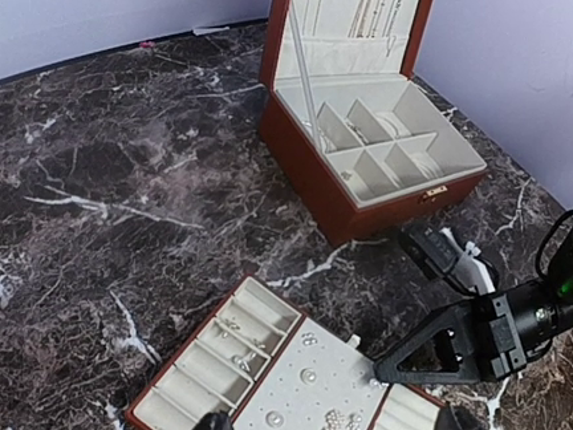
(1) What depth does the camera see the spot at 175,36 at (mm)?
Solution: 592 mm.
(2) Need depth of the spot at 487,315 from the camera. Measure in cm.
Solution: Maybe 31.4 cm.
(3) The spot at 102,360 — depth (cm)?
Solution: I'd estimate 31.3 cm.
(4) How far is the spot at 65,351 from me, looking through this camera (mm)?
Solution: Looks like 307 mm.
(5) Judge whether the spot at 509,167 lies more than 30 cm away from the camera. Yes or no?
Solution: Yes
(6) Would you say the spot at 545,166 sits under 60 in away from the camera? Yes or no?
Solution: Yes
